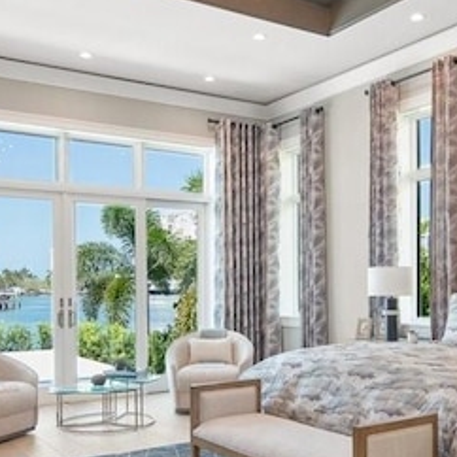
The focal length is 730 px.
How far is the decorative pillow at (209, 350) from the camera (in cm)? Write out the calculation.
Edge pixels: (190, 349), (233, 351)
Physical size ≈ 38.9 cm
Size in pixels = sqrt((233 - 190)^2 + (351 - 349)^2) = 43 px
Depth = focal length * physical size / size in pixels = 730 * 38.9 / 43 = 660.4 cm
